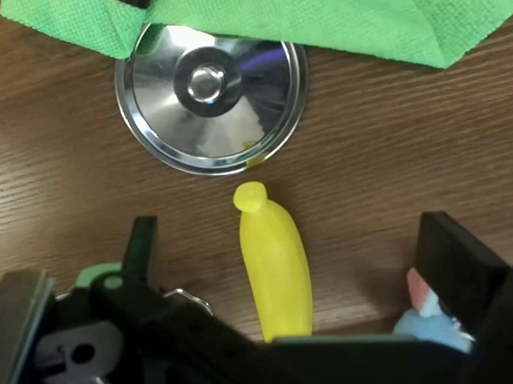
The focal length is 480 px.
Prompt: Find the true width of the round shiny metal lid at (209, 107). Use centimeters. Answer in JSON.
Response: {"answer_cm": 9.5}

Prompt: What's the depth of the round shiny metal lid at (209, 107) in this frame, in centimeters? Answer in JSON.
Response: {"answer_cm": 24.3}

